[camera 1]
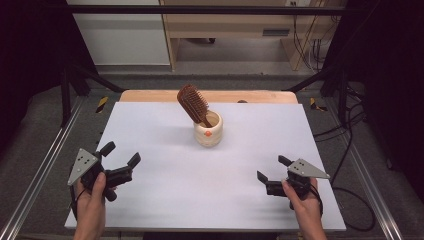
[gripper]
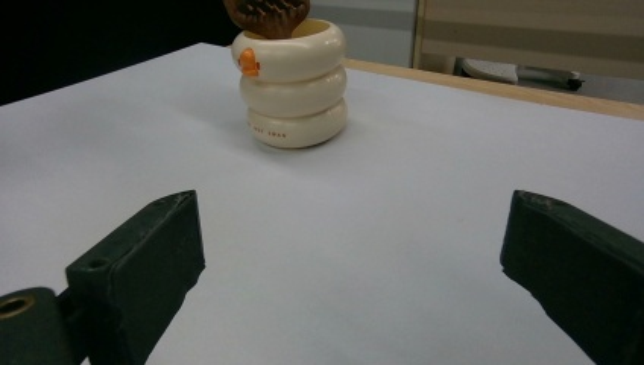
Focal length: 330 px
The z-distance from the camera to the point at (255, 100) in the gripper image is 291 millimetres.
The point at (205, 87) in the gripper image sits 472 millimetres from the camera.
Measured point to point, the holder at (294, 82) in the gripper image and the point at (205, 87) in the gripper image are 244 millimetres apart.
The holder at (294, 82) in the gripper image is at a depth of 281 millimetres.
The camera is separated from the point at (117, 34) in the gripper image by 849 millimetres.
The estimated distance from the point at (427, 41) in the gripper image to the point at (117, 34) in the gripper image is 1166 millimetres.
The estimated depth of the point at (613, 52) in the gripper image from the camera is 1081 millimetres.
